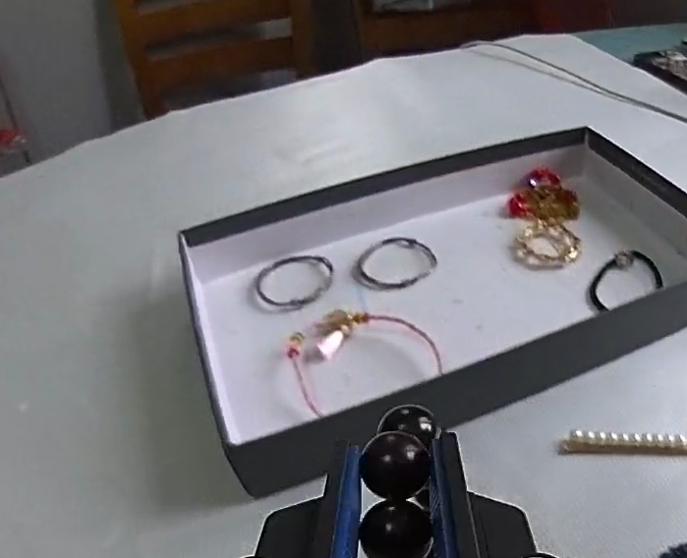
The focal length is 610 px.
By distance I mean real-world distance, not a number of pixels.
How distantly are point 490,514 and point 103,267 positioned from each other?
1.268ft

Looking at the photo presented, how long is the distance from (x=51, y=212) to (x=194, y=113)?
7.78 inches

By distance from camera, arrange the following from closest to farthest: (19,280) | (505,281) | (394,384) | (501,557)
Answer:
(501,557)
(394,384)
(505,281)
(19,280)

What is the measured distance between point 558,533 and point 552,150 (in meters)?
0.283

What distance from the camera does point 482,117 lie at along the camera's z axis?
0.532 m

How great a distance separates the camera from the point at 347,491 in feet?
0.319

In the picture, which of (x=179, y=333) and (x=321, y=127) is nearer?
(x=179, y=333)

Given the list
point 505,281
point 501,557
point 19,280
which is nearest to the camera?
point 501,557

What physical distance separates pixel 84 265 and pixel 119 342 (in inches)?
4.08

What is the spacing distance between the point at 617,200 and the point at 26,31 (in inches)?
48.28

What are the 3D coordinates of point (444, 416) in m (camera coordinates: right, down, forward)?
(0.045, 0.061, 0.263)

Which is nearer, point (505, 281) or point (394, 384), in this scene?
point (394, 384)

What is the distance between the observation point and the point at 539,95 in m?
0.560

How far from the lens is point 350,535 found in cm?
8.5

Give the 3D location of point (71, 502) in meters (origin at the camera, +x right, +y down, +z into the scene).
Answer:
(-0.137, 0.108, 0.263)

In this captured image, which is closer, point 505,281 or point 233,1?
point 505,281

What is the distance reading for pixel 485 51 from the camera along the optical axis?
0.673 meters

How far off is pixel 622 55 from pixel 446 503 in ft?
2.341

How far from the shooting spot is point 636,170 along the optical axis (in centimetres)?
37.1

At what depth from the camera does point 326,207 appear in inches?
15.03

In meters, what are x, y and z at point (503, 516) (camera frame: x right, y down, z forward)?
(0.024, 0.036, 0.084)

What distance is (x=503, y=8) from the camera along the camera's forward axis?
4.025 ft

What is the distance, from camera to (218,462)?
27.5cm
